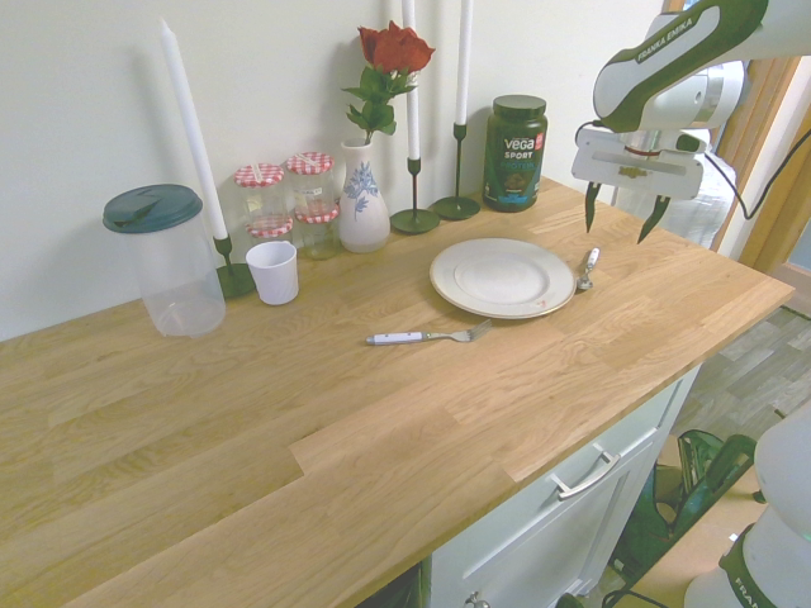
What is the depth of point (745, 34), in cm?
44.6
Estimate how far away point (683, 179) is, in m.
0.758
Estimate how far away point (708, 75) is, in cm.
59.0
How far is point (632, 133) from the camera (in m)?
0.733
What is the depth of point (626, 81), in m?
0.585
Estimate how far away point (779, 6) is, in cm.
42.1
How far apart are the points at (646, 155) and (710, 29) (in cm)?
29.4
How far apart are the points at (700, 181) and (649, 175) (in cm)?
7.1
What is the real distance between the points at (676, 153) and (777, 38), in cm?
30.7
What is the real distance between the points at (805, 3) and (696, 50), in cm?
8.9
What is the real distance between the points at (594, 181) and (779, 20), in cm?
40.4
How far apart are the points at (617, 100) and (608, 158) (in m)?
0.202
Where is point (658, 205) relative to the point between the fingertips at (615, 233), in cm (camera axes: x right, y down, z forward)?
4.0, -3.5, -7.1
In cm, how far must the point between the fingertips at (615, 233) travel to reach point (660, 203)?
9.4
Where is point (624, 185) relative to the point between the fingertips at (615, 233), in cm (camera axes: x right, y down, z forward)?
-1.6, -6.8, -7.2
